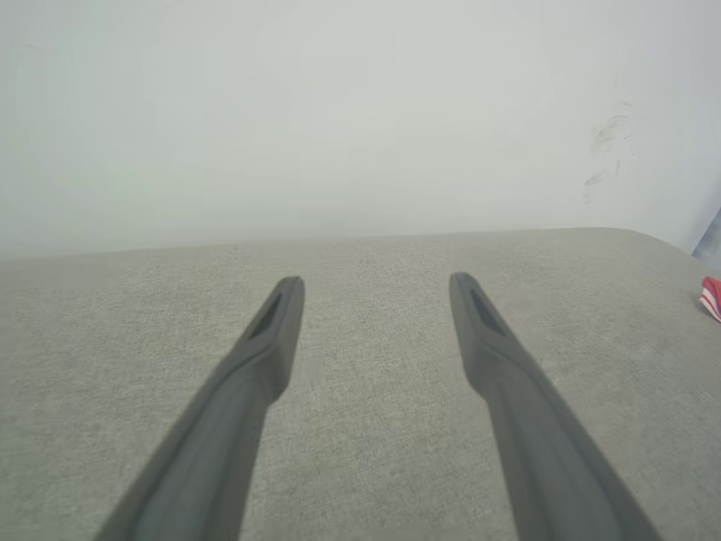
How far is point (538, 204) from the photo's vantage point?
70.1cm

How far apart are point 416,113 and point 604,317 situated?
38.6 cm

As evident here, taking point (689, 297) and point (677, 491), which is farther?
point (689, 297)

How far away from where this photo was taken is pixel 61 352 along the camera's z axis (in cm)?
25.2

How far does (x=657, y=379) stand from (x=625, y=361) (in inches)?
0.97

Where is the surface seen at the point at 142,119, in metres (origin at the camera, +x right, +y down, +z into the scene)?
(-0.267, -0.186, 0.462)

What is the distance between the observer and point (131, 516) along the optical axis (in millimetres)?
53

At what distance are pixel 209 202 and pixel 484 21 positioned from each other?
0.470m

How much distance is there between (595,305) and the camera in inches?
13.21

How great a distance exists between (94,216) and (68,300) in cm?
25.9

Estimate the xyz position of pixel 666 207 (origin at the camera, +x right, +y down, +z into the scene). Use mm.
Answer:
(741, -152, 813)

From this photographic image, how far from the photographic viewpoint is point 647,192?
766mm

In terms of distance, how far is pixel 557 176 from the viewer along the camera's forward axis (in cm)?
67.8

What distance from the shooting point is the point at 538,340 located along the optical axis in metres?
0.287

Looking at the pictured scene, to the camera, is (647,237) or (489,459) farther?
(647,237)

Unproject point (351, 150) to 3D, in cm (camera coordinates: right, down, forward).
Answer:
(-1.4, -18.0, 54.8)

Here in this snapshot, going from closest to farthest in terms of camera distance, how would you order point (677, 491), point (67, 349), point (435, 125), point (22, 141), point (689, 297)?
point (677, 491) < point (67, 349) < point (689, 297) < point (22, 141) < point (435, 125)

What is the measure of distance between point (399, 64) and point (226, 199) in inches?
12.24

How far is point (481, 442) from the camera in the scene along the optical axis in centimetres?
21.2

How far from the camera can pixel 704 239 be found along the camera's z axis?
92.4 cm

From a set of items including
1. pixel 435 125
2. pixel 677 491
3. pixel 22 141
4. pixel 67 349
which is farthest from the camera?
pixel 435 125

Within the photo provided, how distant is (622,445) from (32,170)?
0.654 meters

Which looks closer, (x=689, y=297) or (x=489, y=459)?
(x=489, y=459)
